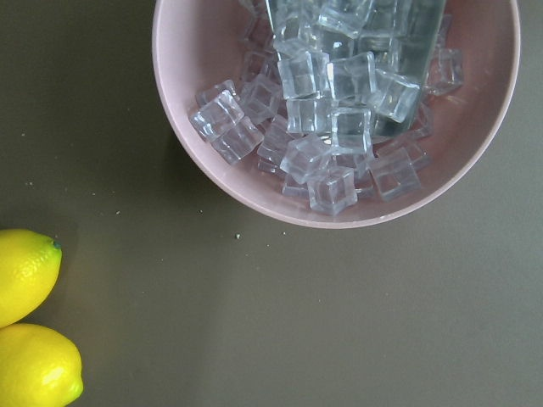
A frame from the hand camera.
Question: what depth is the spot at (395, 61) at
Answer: Roughly 0.227 m.

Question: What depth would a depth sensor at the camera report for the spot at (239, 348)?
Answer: 0.326 m.

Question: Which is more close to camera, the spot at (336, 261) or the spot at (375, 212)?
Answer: The spot at (375, 212), by the look of it.

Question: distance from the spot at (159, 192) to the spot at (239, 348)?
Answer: My estimate is 0.144 m.

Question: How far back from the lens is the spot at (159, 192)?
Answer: I'd say 0.319 m.

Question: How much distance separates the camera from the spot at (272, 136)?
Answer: Depth: 0.254 m.

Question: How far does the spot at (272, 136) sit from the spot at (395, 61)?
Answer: Roughly 0.086 m.

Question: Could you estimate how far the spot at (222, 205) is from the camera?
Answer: The camera is 0.319 m from the spot at (222, 205).

